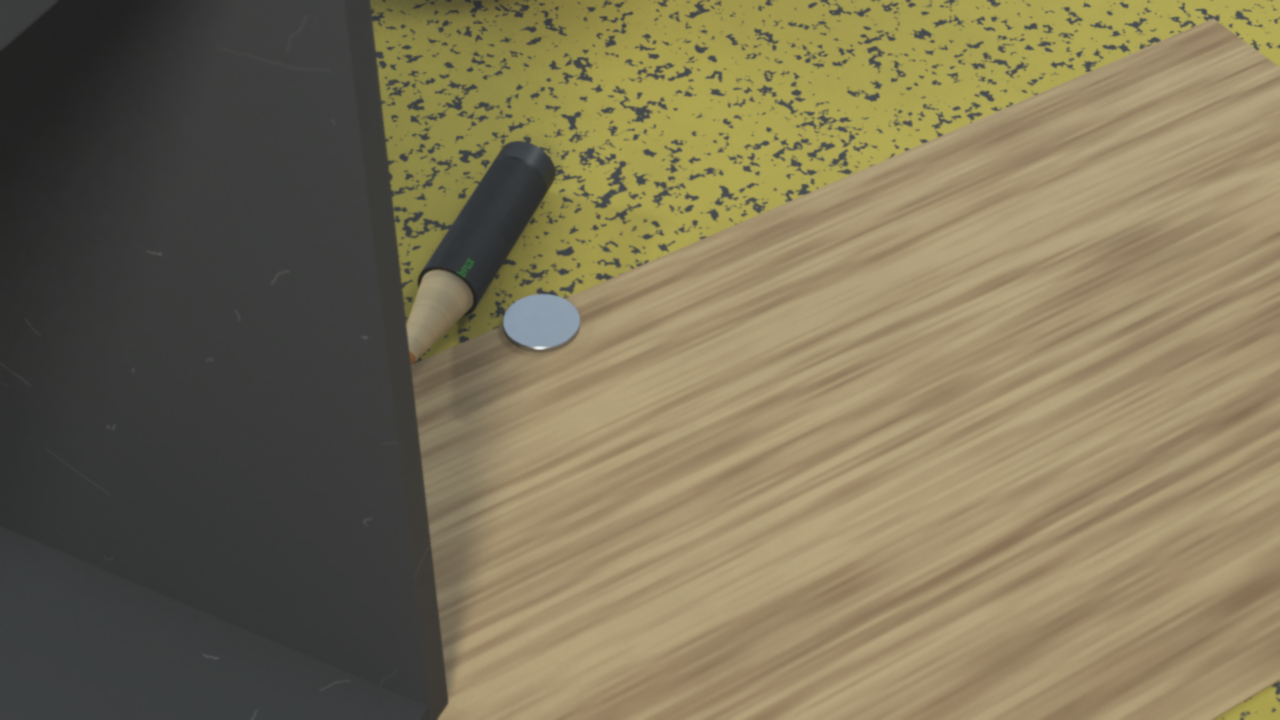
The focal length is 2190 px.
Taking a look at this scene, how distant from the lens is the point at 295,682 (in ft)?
1.697

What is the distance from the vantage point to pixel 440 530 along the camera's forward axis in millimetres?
560

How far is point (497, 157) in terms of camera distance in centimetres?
64.0

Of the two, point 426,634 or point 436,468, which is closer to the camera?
point 426,634

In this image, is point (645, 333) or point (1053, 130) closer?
point (645, 333)

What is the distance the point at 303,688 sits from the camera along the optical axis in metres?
0.516

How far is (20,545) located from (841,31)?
312mm

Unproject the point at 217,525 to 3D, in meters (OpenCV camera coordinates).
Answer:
(-0.097, 0.038, 0.502)

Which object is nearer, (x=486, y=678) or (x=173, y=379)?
(x=173, y=379)

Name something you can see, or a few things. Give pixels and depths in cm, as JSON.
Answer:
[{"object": "coin", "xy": [541, 323], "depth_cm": 61.0}]

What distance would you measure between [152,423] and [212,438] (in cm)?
1.7

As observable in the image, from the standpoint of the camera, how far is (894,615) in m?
0.540

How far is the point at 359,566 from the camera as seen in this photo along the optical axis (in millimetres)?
485

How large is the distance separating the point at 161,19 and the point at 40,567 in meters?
0.196

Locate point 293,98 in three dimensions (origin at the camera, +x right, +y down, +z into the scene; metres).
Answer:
(-0.062, -0.047, 0.392)

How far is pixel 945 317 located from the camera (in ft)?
2.014

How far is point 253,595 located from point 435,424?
88 millimetres

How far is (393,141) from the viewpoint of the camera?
670 millimetres
